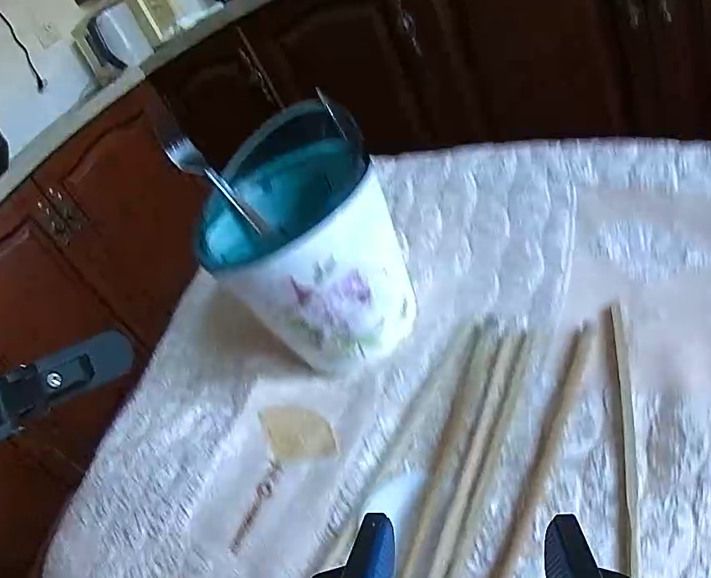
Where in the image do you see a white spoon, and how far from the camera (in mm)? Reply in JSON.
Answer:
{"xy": [399, 500], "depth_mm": 243}

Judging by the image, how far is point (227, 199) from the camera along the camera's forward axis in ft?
1.121

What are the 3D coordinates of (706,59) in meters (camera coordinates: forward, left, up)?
(0.636, -0.523, 0.409)

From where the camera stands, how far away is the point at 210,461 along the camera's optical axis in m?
0.332

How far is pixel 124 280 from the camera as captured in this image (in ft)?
4.190

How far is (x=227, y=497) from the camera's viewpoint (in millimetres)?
301

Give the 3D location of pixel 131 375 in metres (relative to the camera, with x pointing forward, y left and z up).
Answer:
(1.291, 0.610, -0.202)

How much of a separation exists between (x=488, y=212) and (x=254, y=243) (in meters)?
0.159

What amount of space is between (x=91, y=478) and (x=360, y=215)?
325mm

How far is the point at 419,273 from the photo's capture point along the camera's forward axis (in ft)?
1.232

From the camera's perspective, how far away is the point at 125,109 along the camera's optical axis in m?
1.243

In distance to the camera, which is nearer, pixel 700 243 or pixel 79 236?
pixel 700 243

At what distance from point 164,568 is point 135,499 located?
77 mm

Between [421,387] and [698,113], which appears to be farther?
[698,113]

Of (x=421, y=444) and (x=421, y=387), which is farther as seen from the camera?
(x=421, y=387)

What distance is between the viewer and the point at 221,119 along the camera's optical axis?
4.225 feet

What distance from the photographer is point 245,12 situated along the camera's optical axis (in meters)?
1.000

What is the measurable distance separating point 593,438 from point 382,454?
11.4cm
